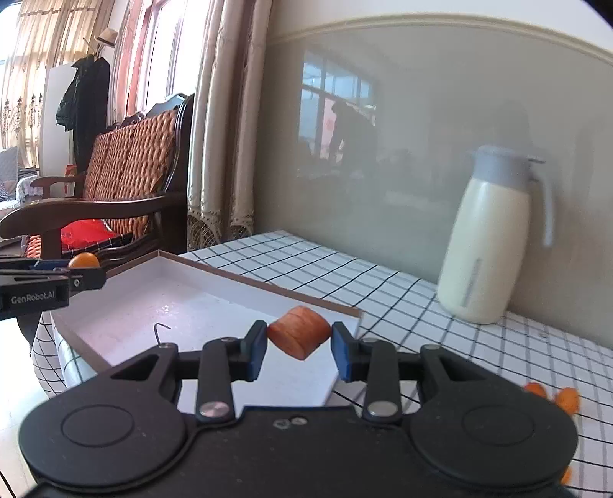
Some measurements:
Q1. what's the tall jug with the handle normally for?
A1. Keeping drinks hot and pouring them.

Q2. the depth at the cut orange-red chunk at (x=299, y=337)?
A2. 123 millimeters

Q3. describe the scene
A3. A black gripper holds an orange-red chunk over a table with a checked cloth. A shallow white tray with a brown rim and a tall pale jug sit on the table, with more orange pieces at the right. Behind are a tufted brown sofa, long curtains and a bright window.

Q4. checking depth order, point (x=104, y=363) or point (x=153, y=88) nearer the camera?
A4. Point (x=104, y=363)

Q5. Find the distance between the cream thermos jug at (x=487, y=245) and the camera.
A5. 349 millimeters

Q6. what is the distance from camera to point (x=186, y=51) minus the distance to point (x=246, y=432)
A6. 1031 millimeters

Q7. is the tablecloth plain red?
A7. No, it's white with dark grid lines.

